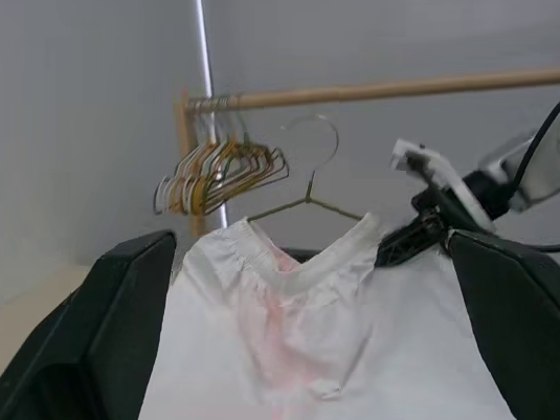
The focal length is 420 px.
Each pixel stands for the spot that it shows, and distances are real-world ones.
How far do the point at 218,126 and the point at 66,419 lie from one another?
2.446 ft

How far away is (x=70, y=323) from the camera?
6.3 cm

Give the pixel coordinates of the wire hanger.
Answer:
(308, 198)

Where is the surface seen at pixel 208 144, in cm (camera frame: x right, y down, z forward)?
(-13.3, -12.3, 77.1)

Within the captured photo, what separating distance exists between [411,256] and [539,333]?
13.49 inches

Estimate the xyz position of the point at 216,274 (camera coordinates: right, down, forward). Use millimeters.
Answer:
(-70, 71, 449)

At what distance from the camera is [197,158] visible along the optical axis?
2.433 ft

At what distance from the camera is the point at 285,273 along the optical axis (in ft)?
1.397

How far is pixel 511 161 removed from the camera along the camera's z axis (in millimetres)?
378

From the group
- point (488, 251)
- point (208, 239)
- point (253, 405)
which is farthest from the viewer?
point (208, 239)

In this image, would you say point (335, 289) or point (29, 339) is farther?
point (335, 289)

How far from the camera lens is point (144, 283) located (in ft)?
0.264

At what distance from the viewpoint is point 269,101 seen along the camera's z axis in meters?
0.763

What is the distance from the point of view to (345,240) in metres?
0.430

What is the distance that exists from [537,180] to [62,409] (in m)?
0.409

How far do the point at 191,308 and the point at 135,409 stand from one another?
0.371 metres

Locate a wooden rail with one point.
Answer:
[397,90]

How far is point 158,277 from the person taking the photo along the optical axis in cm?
9.1

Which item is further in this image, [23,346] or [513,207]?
[513,207]
